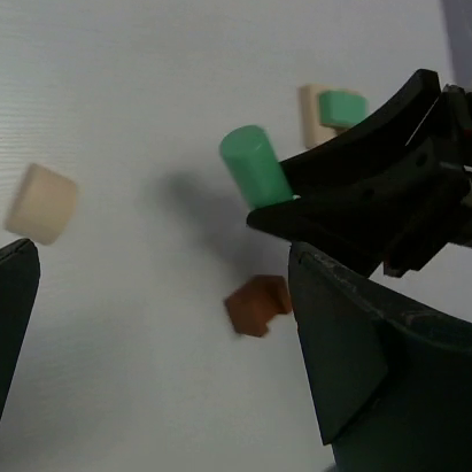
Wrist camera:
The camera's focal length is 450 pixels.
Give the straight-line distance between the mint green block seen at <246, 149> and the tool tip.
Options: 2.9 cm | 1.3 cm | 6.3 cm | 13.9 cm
13.9 cm
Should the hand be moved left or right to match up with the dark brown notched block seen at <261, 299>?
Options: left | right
right
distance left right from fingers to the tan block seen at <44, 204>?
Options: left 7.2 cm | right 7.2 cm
left 7.2 cm
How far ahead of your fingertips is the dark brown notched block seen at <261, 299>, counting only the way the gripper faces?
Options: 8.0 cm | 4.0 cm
8.0 cm
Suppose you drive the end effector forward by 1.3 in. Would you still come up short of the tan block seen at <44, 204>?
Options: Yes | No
Yes
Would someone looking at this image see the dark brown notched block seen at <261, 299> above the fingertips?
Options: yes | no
no
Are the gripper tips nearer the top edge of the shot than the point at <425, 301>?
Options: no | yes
yes
